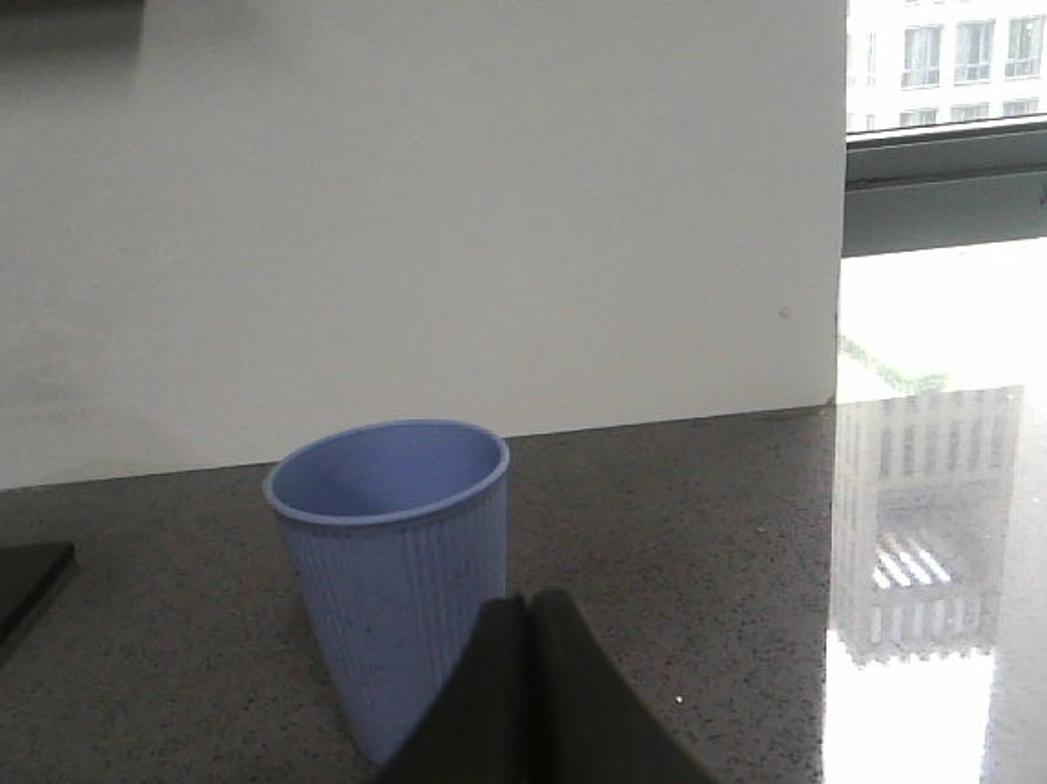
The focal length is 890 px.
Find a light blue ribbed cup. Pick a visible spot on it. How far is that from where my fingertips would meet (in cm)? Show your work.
Where the fingertips would meet: at (537, 661), depth ≈ 11.7 cm
Light blue ribbed cup: at (435, 557), depth ≈ 27.4 cm
Ahead = object depth - fingertip depth = 27.4 - 11.7 = 15.7 cm
Right of the fingertips ≈ -3.1 cm
Down from the fingertips ≈ 1.1 cm
Distance = sqrt(ahead^2 + right^2 + down^2) = sqrt(15.7^2 + (-3.1)^2 + 1.1^2) = 16.0 cm
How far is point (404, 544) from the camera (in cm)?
26.8
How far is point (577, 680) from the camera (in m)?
0.089
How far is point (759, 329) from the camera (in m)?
0.575
